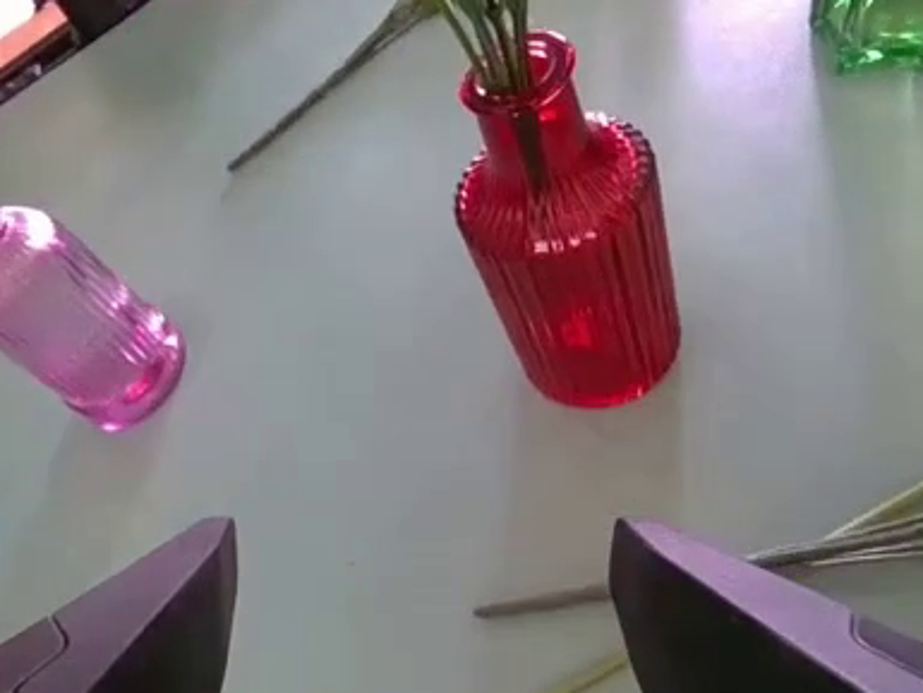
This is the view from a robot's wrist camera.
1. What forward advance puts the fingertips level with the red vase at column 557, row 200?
About 5.0 inches, forward only.
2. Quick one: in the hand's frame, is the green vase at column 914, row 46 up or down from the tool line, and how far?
Go 3.5 inches up.
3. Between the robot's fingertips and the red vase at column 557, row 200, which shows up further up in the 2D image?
The red vase at column 557, row 200 is further up in the 2D image.
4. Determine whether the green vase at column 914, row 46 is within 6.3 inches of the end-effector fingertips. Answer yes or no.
no
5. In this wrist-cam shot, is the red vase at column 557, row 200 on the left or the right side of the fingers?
I'd say right.
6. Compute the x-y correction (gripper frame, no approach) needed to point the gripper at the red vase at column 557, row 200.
Go 1.6 inches right and 1.5 inches up.
